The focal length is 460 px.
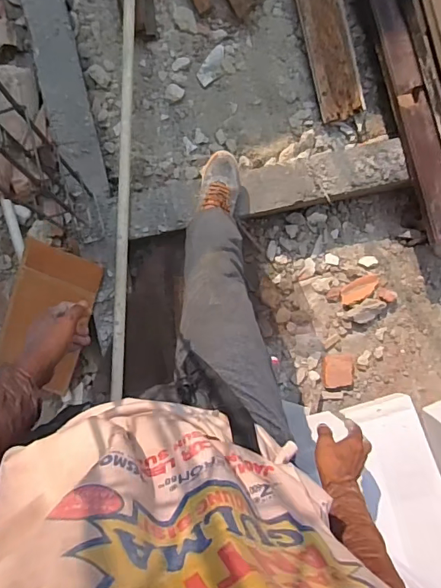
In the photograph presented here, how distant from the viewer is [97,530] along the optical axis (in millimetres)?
265

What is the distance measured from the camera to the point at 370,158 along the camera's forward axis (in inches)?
56.48

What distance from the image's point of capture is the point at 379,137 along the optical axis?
61.88 inches

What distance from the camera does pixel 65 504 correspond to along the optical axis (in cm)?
28.7

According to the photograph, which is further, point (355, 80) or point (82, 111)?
point (355, 80)

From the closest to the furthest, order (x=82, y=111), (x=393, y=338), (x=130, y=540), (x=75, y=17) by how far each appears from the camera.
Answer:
1. (x=130, y=540)
2. (x=82, y=111)
3. (x=75, y=17)
4. (x=393, y=338)

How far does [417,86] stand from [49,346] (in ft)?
4.318

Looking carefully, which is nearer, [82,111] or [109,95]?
[82,111]

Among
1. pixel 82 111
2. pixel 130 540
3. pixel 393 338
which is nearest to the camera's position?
pixel 130 540

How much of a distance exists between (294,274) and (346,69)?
0.684m

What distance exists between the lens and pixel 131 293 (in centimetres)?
136.1

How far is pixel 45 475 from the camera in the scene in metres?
0.396

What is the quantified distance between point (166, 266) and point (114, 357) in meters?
0.328

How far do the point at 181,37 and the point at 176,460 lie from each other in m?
1.545

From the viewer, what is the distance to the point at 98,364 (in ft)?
4.835

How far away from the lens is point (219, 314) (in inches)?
28.46

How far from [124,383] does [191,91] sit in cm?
99.2

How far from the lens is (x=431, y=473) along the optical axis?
4.540 ft

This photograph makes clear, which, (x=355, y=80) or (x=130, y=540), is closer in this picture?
(x=130, y=540)

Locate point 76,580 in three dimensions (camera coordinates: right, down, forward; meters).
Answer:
(-0.073, 0.145, 0.231)

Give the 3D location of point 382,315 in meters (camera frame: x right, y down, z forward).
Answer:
(0.578, 0.077, 1.671)

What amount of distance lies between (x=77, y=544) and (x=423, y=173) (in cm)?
144.4

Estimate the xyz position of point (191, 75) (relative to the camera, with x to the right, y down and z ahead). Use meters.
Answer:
(-0.099, -0.741, 1.543)
